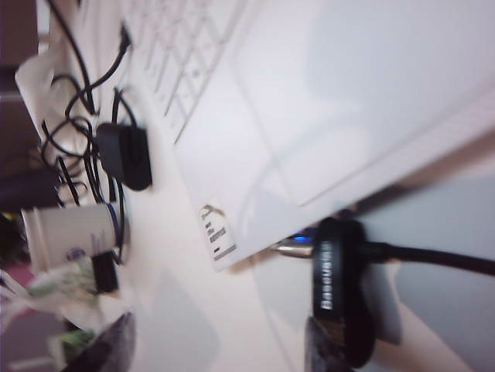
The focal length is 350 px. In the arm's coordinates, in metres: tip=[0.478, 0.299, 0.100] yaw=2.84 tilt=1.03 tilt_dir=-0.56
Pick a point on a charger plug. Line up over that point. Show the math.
Charger plug: pixel (340, 294)
Where the gripper would land: (327, 280)
Gap right in the picture ≈ 0.006 m
Gap up in the picture ≈ -0.002 m
Picture right, in the arm's axes = (cos(yaw), sin(yaw)) = (cos(2.84), sin(2.84)) = (-0.955, 0.297)
Picture up, in the arm's axes = (-sin(yaw), cos(yaw)) = (-0.297, -0.955)
Move = gap right × picture right + gap up × picture up = 0.006 × (-0.955, 0.297) + (-0.002) × (-0.297, -0.955) = (-0.005, 0.004) m
Goal = tip + move = (0.478, 0.299) + (-0.005, 0.004) = (0.473, 0.303) m
Length of the move = √((-0.005)² + 0.004²) = 0.006 m
Already lined up (within 0.02 m)? 0.006 < 0.02, so yes
